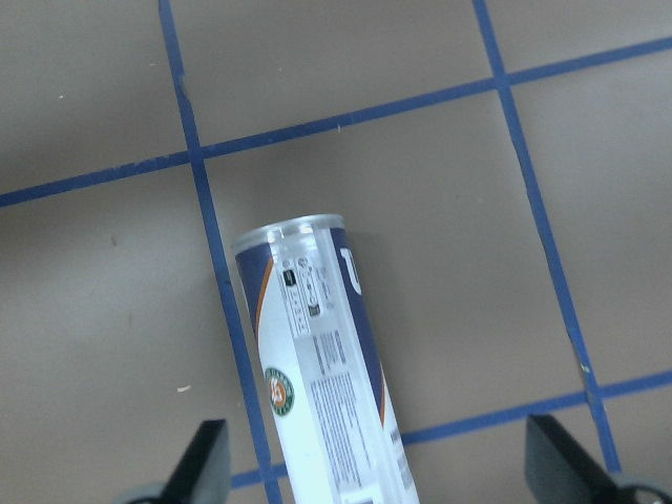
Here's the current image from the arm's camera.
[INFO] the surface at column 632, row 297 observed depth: 36.0 cm
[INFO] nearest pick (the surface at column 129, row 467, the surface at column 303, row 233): the surface at column 303, row 233
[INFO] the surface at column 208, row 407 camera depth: 35.2 cm
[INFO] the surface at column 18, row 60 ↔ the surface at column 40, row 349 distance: 22.5 cm
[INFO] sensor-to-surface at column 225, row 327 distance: 35.8 cm
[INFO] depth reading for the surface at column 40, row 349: 35.6 cm
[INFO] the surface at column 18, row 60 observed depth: 37.9 cm
